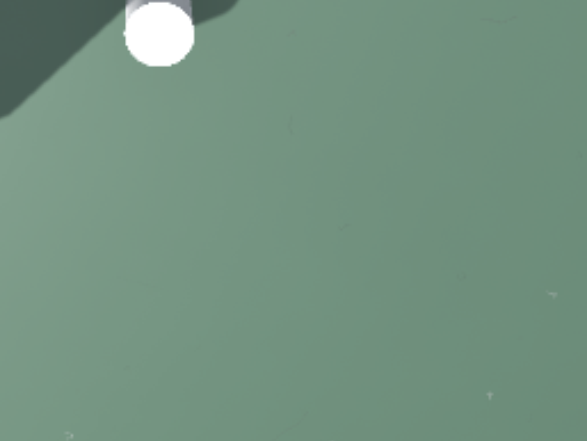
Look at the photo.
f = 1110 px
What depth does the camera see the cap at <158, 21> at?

0.231 meters, roughly.

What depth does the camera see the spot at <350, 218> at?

0.282 meters, roughly.

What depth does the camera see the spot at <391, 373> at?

0.309 meters, roughly.

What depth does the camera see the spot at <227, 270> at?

0.286 meters, roughly.

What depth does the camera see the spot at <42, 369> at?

0.295 meters, roughly.

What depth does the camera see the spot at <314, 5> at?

0.251 meters, roughly.

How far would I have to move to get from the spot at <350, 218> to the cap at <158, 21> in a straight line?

approx 0.078 meters

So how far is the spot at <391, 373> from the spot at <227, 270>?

It comes to 0.056 meters.

